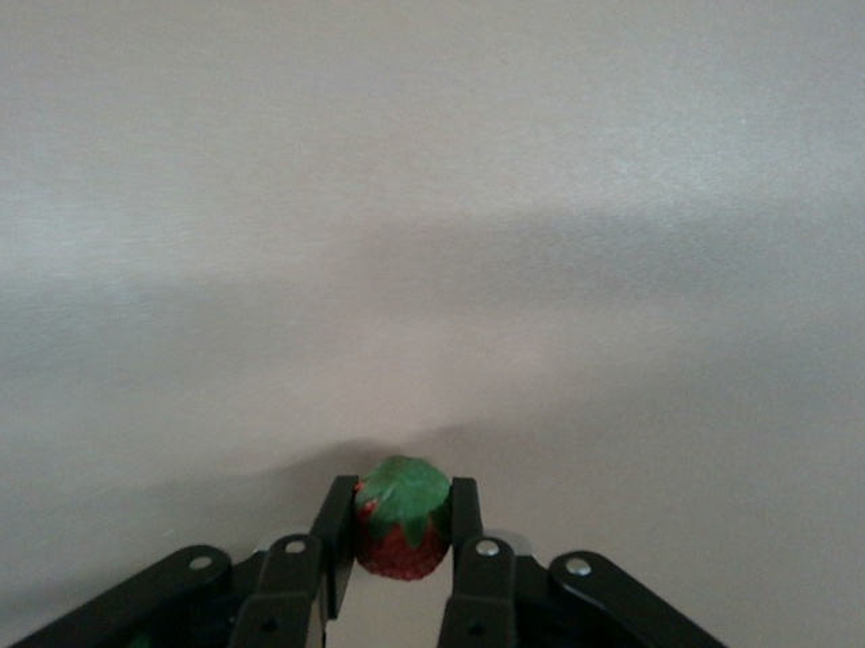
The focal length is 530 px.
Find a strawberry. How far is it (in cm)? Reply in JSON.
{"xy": [402, 519], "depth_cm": 13.7}
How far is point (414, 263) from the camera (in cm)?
16.9
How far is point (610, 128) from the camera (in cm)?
17.0
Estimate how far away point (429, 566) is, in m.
0.14
